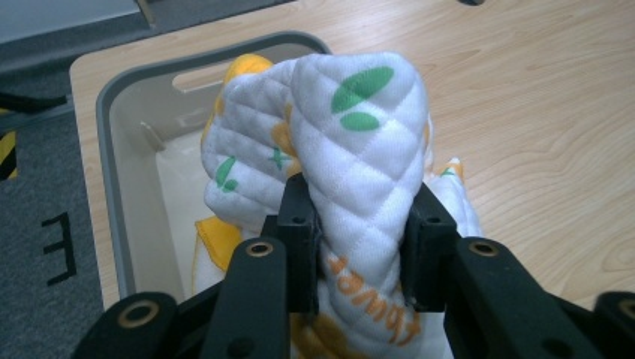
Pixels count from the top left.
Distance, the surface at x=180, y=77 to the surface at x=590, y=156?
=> roughly 43.9 cm
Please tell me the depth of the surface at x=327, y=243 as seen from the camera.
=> roughly 8.4 cm
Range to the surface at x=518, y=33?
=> roughly 44.2 cm
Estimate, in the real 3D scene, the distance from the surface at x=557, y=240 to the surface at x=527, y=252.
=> roughly 3.4 cm
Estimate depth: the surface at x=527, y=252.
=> roughly 29.7 cm
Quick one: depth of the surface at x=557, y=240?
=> roughly 30.3 cm
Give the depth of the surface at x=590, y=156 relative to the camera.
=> roughly 34.9 cm
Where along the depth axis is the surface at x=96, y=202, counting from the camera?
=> roughly 30.7 cm
